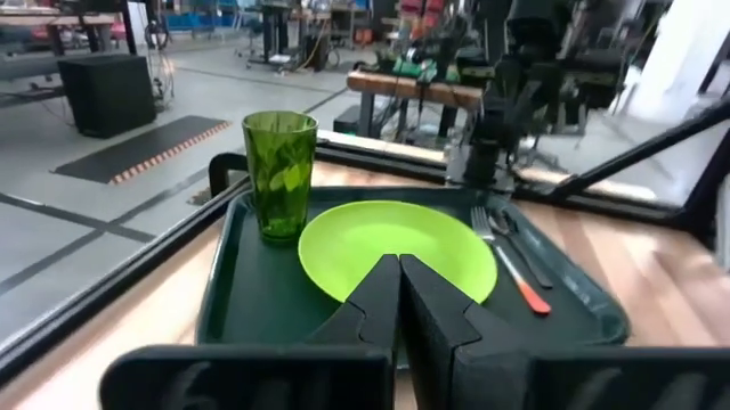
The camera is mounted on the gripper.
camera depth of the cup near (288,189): 458 millimeters
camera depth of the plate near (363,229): 530 millimeters
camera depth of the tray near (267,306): 391 millimeters
